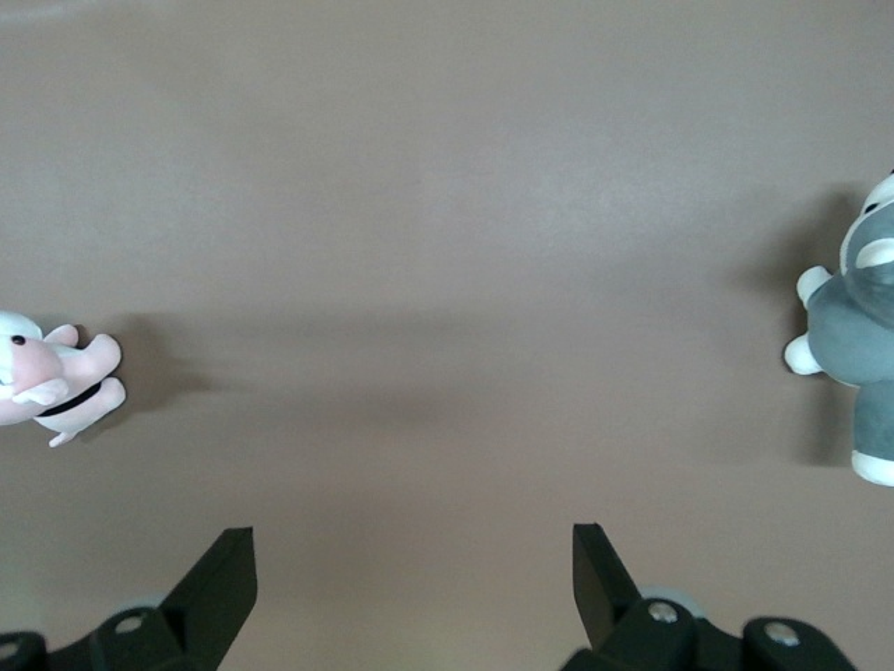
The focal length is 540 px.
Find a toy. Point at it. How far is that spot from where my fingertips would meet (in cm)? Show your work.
Where the fingertips would meet: pixel (414, 534), depth: about 16.4 cm
Toy: pixel (57, 385), depth: about 53.3 cm
Ahead = object depth - fingertip depth = 53.3 - 16.4 = 36.9 cm
Right of the fingertips: about -38.0 cm
Down from the fingertips: about -1.3 cm
Total distance = sqrt(ahead^2 + right^2 + down^2) = sqrt(36.9^2 + (-38.0)^2 + (-1.3)^2) = 53.0 cm
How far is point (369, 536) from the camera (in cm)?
65.3
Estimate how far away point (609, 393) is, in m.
0.596
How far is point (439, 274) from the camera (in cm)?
59.5
